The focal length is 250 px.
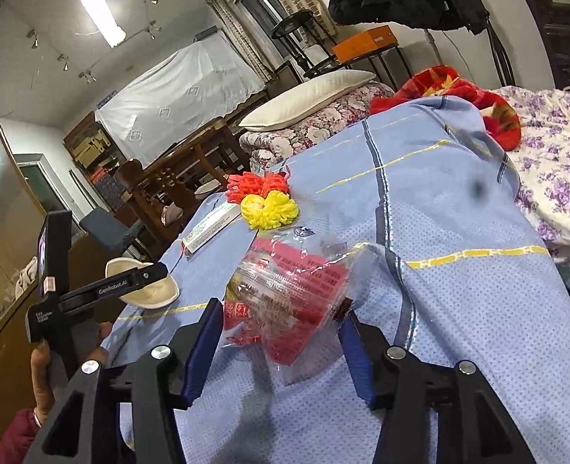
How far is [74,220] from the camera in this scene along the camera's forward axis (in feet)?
6.48

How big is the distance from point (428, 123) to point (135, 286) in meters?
0.38

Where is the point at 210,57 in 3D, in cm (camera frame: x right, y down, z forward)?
(-96.4, -230.2, 264.9)

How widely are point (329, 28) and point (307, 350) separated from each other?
80.21 inches

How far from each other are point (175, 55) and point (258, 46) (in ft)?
3.69

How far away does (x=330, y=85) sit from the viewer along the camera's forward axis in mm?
1066

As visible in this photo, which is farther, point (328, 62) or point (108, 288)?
point (328, 62)

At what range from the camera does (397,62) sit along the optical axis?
1.21 m

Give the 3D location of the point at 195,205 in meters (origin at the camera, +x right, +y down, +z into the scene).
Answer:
(-0.424, -0.127, 1.154)

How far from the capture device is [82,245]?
0.99 metres

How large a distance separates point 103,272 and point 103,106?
264.9 cm

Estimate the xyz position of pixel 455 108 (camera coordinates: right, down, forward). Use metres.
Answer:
(0.290, -0.212, 0.322)

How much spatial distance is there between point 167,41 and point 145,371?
12.200 feet

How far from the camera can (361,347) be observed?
0.08 metres

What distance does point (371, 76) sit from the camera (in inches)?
43.64

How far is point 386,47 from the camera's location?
102.5 cm

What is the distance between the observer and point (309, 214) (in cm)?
24.3

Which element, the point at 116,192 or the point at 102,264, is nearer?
the point at 102,264

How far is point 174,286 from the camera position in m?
0.27

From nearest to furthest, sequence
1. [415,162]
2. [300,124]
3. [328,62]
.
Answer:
[415,162], [300,124], [328,62]

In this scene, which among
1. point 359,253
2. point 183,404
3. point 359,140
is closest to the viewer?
point 183,404

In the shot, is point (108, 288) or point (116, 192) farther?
point (116, 192)

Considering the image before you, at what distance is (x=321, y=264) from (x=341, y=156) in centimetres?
25.1
